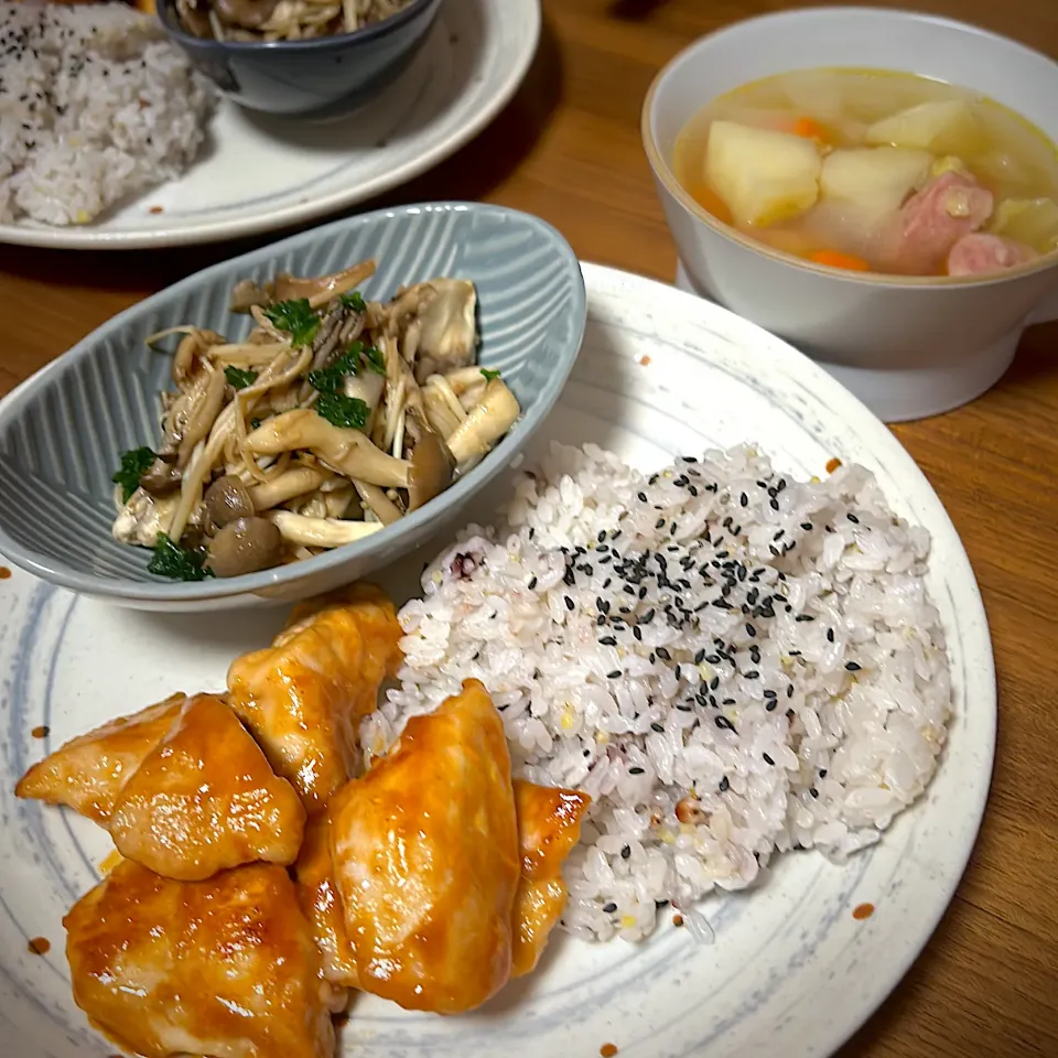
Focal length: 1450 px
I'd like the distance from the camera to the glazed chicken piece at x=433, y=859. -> 287 millimetres.
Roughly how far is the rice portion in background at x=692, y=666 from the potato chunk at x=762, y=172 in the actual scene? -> 146 millimetres.
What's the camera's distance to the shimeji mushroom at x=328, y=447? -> 355 millimetres.
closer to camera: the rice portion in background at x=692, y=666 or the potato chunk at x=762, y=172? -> The rice portion in background.
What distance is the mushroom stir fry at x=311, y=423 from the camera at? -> 354 millimetres.
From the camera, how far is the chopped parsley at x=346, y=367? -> 364 millimetres.
